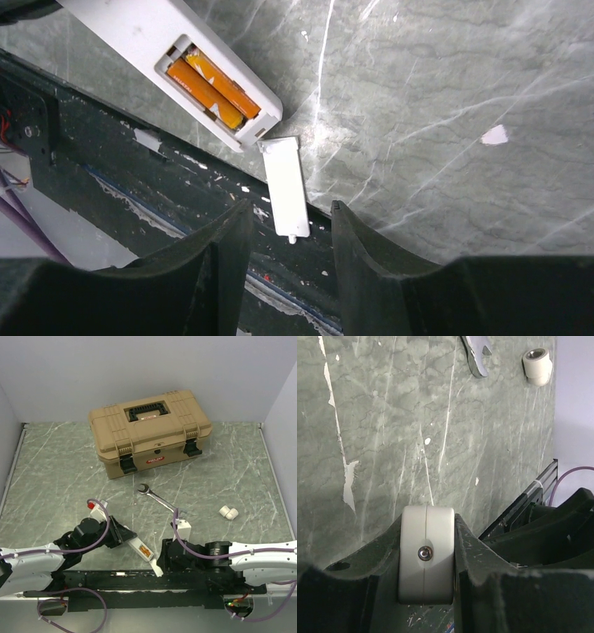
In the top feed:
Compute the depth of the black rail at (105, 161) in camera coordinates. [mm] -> 266 millimetres
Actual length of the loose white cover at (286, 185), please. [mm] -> 67 millimetres
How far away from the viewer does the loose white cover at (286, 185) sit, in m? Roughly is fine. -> 0.19 metres
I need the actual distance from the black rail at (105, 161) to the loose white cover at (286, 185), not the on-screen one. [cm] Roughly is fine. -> 18 centimetres
